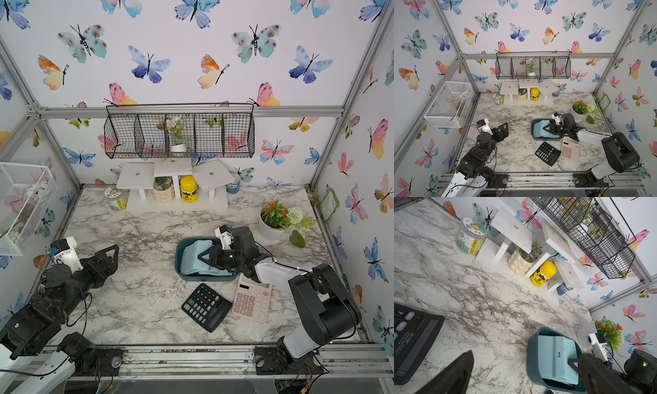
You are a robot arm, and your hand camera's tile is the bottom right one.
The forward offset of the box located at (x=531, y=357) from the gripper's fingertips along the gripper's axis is 17 cm.
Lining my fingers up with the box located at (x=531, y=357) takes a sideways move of 2 cm right.
